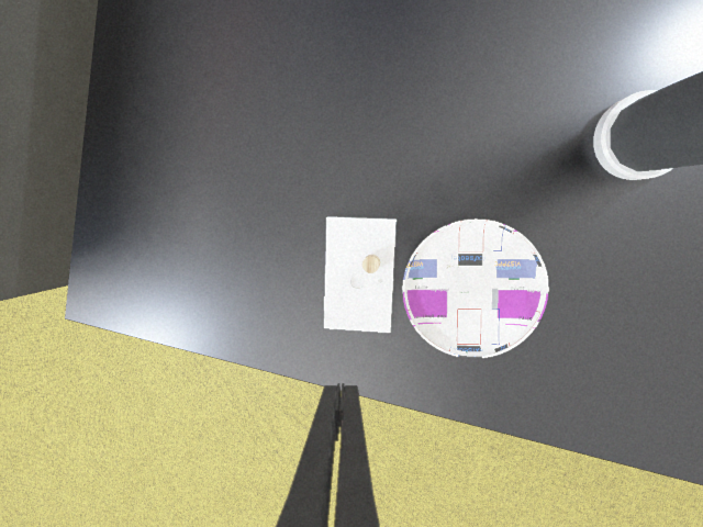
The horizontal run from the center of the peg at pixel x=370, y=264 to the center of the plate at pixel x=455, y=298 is 122 mm.
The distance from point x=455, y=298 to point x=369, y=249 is 118 mm.
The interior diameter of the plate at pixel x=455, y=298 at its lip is 159 mm.
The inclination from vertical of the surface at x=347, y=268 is 90°.
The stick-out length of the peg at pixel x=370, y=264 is 23 mm.
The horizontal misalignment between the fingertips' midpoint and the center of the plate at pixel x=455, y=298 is 112 mm.
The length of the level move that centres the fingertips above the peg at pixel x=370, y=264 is 25 mm.
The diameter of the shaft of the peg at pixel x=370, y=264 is 20 mm.
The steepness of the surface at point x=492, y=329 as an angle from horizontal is 0°.
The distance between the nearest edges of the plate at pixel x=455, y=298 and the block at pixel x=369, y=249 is 12 mm.
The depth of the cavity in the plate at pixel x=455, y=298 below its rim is 14 mm.
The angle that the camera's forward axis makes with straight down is 10°.
